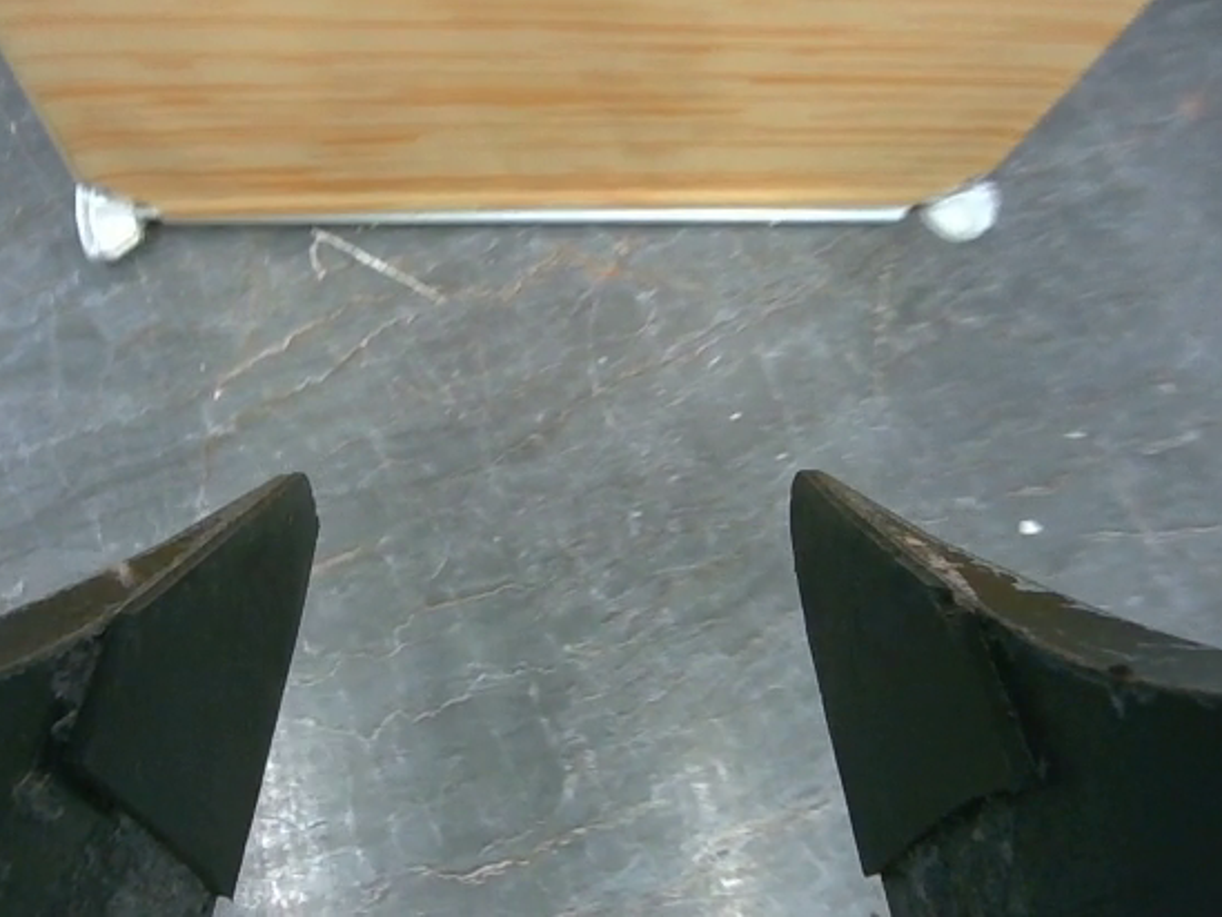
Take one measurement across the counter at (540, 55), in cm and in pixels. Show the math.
Actual size ≈ 40.1 cm
Opposite edges: (3, 55), (1100, 55)
Size in the image = 1100 − 3 = 1097 px
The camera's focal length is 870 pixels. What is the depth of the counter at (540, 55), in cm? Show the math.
Depth = focal length × actual size ÷ size in the image = 870 × 40.1 ÷ 1097 = 31.8 cm
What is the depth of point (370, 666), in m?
0.324
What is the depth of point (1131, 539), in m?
0.379
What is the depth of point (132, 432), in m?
0.350
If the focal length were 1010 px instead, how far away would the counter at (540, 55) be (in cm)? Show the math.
Depth = focal length × actual size ÷ size in the image = 1010 × 40.1 ÷ 1097 = 36.9 cm
